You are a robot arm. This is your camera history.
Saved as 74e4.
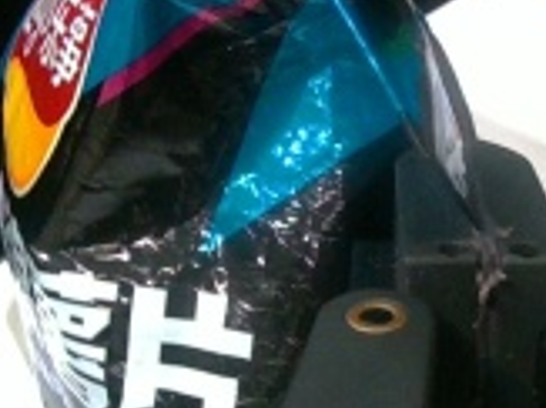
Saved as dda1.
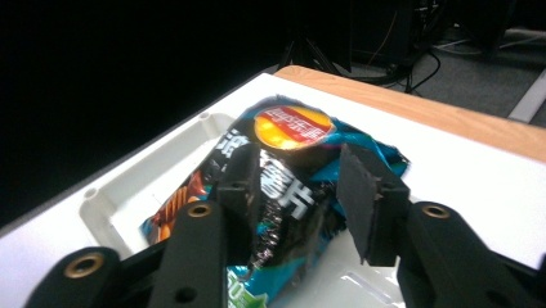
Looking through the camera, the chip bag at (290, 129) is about 208mm away.
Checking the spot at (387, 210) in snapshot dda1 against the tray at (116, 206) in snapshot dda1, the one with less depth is the spot at (387, 210) in snapshot dda1.
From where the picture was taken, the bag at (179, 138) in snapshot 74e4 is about 109mm away.
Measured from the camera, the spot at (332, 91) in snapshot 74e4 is 101mm away.
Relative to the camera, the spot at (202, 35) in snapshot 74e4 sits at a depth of 106mm.
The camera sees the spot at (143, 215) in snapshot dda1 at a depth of 318mm.
